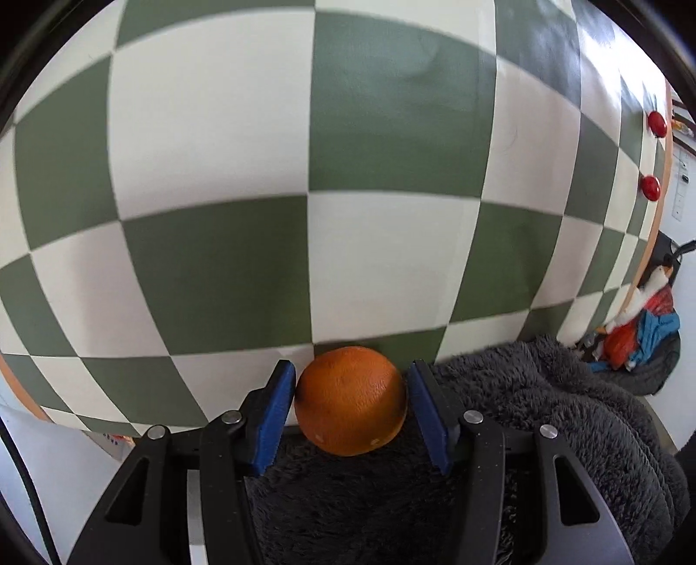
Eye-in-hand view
**Tell me the distance from the viewpoint to the point at (304, 235).**
3.6 inches

**What distance separates the point at (508, 164) from the camera?**
3.6 inches

**how far apart the point at (491, 120) and the point at (180, 368)**
7.2 inches

**How far from the camera would you say the point at (319, 90) is?**
2.6 inches

**How far is the point at (180, 368) from me, looking through this camera?**
4.4 inches

**How far from the camera would you say the point at (491, 120) is?**
3.1 inches

